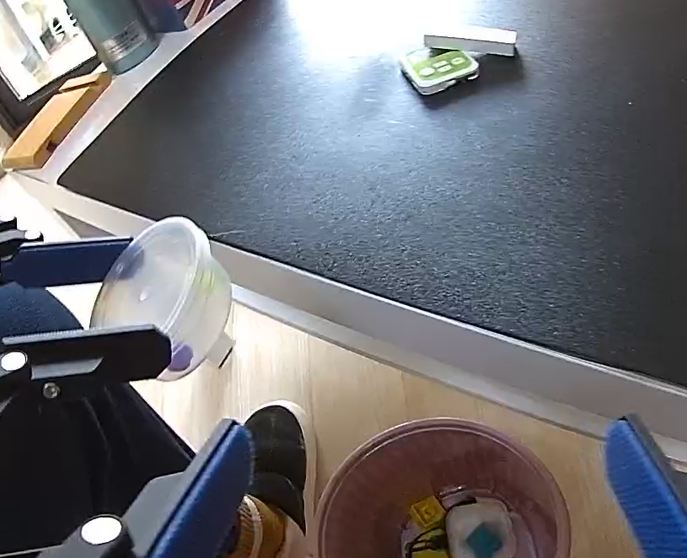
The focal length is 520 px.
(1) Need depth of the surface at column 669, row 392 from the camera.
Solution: 15.4 centimetres.
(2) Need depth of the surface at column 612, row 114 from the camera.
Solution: 23.5 centimetres.
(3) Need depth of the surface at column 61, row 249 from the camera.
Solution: 18.2 centimetres.
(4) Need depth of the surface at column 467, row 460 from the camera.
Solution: 49.7 centimetres.
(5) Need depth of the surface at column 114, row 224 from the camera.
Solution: 34.5 centimetres.
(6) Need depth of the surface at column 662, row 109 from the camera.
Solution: 22.7 centimetres.
